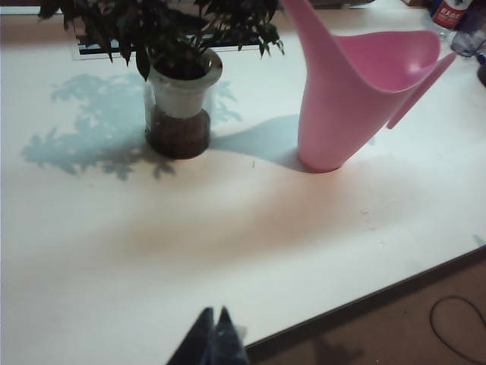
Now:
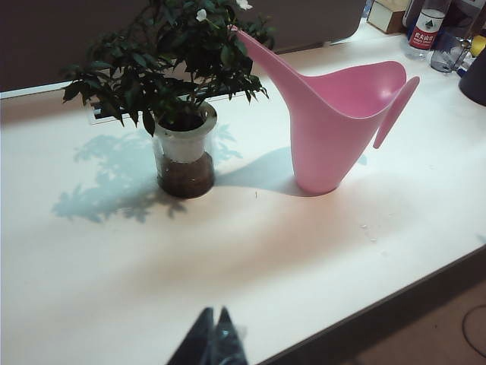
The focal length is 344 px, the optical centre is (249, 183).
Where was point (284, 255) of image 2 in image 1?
[278, 234]
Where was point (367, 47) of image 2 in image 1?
[386, 17]
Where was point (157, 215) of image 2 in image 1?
[141, 174]
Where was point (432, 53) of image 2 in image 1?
[455, 33]
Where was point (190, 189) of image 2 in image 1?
[182, 149]
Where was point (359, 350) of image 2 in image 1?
[329, 327]
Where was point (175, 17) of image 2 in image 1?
out of view
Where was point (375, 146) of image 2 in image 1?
[388, 126]
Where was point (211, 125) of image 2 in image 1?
[215, 78]
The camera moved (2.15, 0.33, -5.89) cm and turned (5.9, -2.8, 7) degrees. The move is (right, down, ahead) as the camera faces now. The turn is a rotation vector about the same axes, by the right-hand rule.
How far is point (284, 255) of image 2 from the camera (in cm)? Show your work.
Same point in image 1: (278, 234)
Lens distortion: small
With the camera's turn undone = (278, 234) rotated by (-5.9, 2.8, -7) degrees = (304, 266)
Disparity in x = 304 - 284 = 20 px
Pixels from centre = 304 - 249 = 55 px
Depth = (focal length * move right - pixels from centre * move ahead) / disparity = (344 * 2.15 - 55 * (-5.89)) / 20 = (739.6 - (-323.95)) / 20 = 1063.55 / 20 = 53.2 cm
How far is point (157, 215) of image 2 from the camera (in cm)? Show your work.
Same point in image 1: (141, 174)
Lens distortion: small
With the camera's turn undone = (141, 174) rotated by (-5.9, 2.8, -7) degrees = (161, 221)
Disparity in y = 221 - 215 = 6 px, too small to triangulate
Estimated depth ~ 57.5 cm
